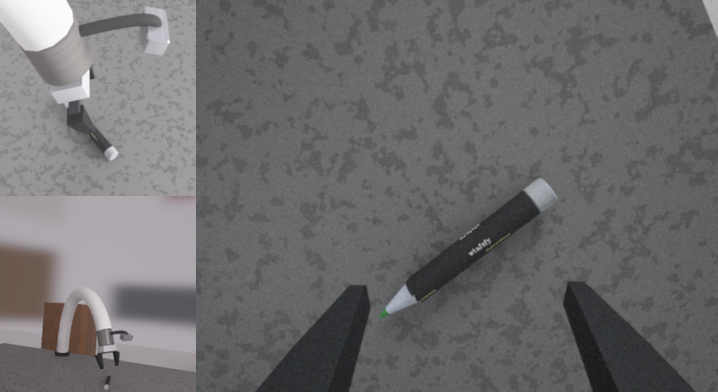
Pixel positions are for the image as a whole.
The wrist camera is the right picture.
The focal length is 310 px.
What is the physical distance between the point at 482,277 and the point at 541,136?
0.321 feet

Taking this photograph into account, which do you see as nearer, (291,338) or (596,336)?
(596,336)

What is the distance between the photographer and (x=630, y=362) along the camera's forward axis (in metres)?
0.099

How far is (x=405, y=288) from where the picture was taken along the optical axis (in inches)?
7.57

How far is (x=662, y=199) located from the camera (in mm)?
201

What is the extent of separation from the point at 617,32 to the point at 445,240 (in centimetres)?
16.0

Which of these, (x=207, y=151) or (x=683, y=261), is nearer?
(x=207, y=151)

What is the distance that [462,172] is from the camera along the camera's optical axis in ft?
0.631

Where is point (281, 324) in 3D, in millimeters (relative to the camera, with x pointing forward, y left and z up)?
(207, 117, -85)

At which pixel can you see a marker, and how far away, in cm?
[473,245], 18.4 cm

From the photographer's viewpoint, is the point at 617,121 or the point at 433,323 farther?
the point at 433,323

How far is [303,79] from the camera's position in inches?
7.03

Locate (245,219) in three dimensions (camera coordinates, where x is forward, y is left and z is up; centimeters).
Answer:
(19.3, 13.1, -1.4)

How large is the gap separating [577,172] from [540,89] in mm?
56

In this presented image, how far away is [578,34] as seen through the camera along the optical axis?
7.08 inches

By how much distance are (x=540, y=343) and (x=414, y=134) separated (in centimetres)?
16.6

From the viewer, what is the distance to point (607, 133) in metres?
0.191

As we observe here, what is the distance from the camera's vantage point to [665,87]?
0.188m
